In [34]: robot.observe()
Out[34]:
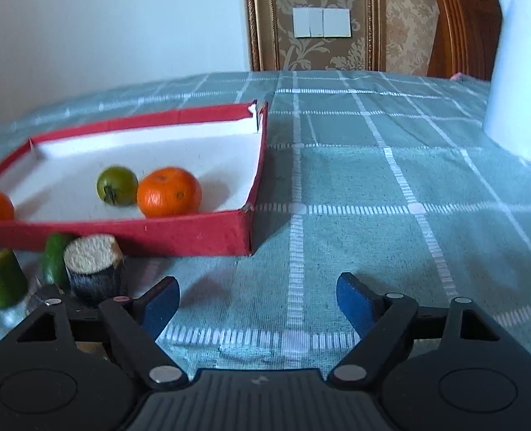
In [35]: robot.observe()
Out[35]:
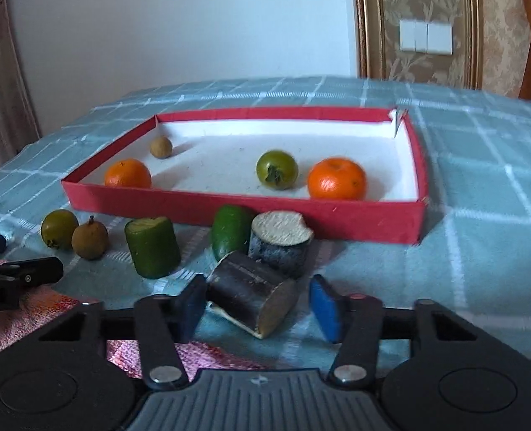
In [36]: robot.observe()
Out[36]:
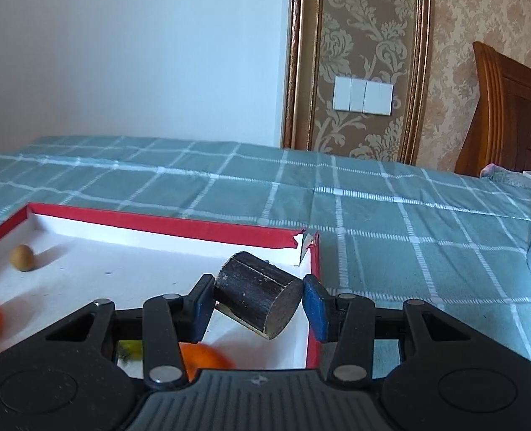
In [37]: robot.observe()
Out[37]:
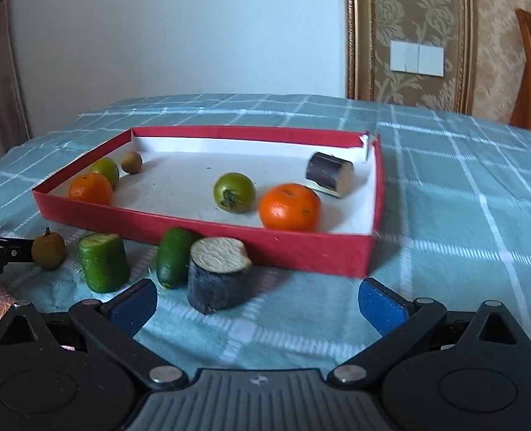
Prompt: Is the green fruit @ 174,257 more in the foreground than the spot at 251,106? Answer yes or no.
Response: yes

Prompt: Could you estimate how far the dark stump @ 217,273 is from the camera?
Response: Maybe 16.3 cm.

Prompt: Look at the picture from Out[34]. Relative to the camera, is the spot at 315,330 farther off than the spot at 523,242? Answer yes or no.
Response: no

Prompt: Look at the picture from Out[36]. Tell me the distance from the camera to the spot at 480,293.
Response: Around 25.5 cm.

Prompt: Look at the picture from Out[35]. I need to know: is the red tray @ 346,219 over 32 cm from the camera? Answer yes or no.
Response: no

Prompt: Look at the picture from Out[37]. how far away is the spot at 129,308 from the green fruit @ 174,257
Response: Looks like 8.8 cm.

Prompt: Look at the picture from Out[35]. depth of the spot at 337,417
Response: Somewhere near 4.5 cm.

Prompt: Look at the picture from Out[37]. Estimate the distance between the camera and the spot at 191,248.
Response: About 17.7 cm.

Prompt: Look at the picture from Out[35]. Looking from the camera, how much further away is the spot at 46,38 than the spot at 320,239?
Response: Around 61.6 cm deeper.

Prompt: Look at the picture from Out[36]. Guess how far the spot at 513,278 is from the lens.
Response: Looks like 27.3 cm.

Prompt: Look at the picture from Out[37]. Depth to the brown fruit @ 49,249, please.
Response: 20.1 cm, roughly.

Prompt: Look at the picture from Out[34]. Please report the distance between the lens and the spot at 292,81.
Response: It's about 52.8 cm away.

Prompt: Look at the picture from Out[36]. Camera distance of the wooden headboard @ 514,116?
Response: Maybe 78.2 cm.

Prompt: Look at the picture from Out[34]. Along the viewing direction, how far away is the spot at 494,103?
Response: I'd say 30.5 cm.

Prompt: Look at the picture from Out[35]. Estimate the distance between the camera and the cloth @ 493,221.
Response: 20.2 cm from the camera.

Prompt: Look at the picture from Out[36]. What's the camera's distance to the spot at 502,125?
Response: 77.5 cm.

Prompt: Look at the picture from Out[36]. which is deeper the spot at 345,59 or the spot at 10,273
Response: The spot at 345,59 is farther.

